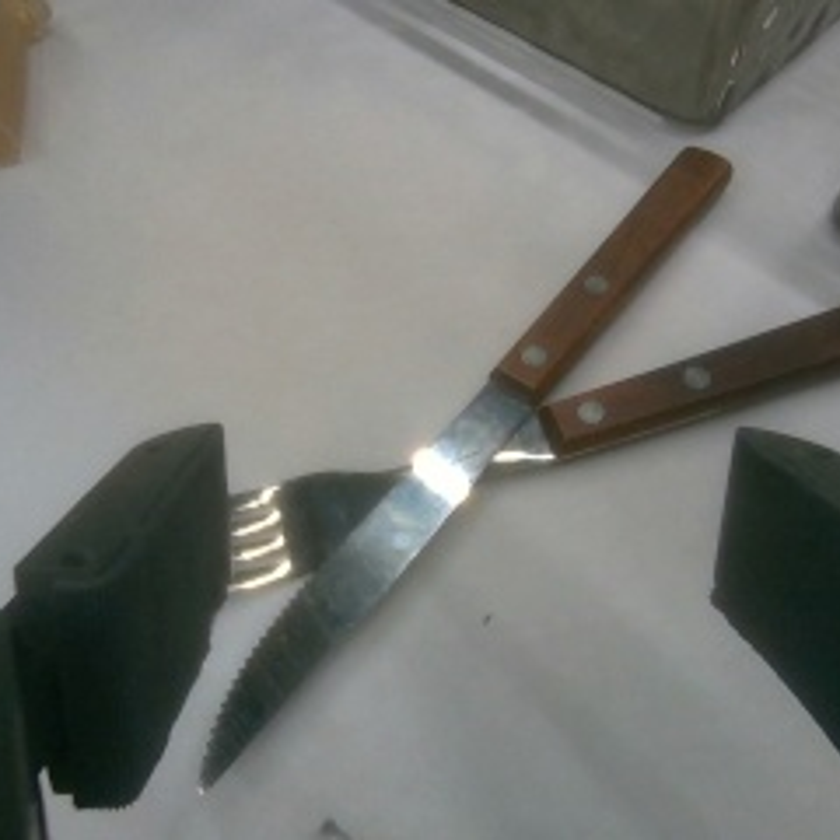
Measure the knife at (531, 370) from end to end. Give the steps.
Physical size ≈ 20.0 cm
Opposite edges: (207, 750), (717, 155)
Size in pixels = √((717 - 207)² + (750 - 155)²) = 784 px
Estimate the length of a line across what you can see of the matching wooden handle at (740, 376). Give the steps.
Physical size ≈ 1.4 cm
Opposite edges: (731, 347), (748, 400)
Size in pixels = √((748 - 731)² + (400 - 347)²) = 56 px
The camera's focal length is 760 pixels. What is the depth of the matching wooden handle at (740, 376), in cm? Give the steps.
Distance = focal length · physical size / size in pixels = 760 · 1.4 / 56 = 19.0 cm
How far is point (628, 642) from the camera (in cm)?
16.0
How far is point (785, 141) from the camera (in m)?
0.225
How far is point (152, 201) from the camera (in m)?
0.237
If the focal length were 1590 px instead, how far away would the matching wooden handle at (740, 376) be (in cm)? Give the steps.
Distance = focal length · physical size / size in pixels = 1590 · 1.4 / 56 = 39.8 cm
